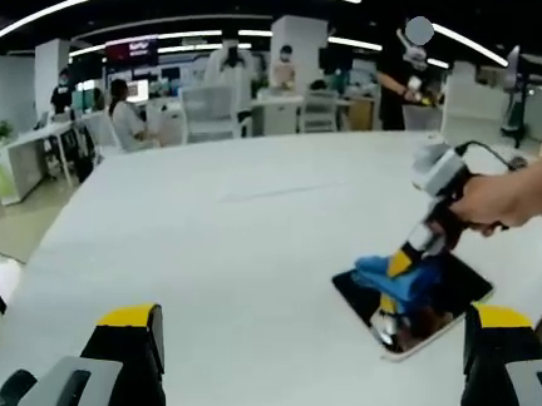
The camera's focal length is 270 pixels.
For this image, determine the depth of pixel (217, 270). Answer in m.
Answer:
Maybe 0.407 m.
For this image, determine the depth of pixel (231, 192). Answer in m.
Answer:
Maybe 0.669 m.
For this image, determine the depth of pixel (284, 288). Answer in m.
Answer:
Maybe 0.367 m.
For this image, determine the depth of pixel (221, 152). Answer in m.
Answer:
Maybe 1.005 m.
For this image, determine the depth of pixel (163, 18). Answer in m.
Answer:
Maybe 4.018 m.
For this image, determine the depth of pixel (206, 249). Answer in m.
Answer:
Maybe 0.454 m.
